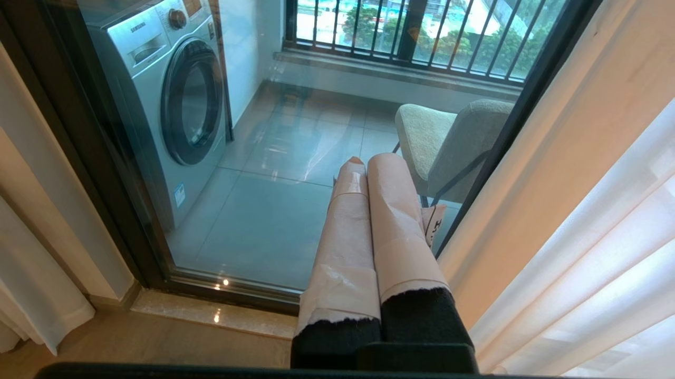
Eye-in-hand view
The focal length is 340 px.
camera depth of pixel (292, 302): 1.22 m
